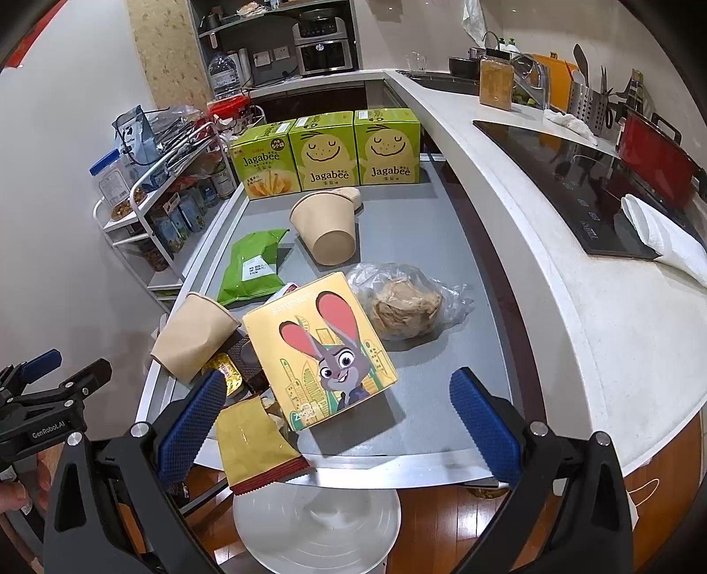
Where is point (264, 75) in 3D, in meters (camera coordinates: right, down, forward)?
(-0.432, -1.271, 1.121)

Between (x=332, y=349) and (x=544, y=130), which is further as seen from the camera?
(x=544, y=130)

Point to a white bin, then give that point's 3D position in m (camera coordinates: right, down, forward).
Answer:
[316,526], at (-0.049, 0.474, 0.415)

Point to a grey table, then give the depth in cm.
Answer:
(420, 247), 32.7 cm

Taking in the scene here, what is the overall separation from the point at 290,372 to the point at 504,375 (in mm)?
192

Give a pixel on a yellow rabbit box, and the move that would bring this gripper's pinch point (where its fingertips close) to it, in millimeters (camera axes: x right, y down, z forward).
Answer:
[318,349], offset (-14, -4, 38)

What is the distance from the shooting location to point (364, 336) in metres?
0.171

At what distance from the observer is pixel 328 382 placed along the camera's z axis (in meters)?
0.161

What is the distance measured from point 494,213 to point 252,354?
251mm

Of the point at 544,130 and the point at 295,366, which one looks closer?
the point at 295,366

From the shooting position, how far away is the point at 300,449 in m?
0.203

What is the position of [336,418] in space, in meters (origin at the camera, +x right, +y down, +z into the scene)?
(-0.003, 0.104, 0.217)

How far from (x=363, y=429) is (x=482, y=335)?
5.75 inches

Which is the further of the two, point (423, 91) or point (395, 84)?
point (395, 84)

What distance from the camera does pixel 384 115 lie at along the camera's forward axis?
36.4 centimetres

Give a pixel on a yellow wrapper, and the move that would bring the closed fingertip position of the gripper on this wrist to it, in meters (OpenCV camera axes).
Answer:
(254, 442), offset (-0.066, 0.073, 0.048)

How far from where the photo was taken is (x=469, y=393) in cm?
9.1

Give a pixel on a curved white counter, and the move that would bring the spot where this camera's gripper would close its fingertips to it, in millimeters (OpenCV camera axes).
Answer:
[553, 274], offset (131, -51, 2)

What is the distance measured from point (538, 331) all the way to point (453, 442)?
0.114 meters

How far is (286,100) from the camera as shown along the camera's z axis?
43.84 inches

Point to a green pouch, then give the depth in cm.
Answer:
[254, 265], 29.8 cm

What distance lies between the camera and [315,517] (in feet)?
1.409

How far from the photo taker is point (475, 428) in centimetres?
8.2
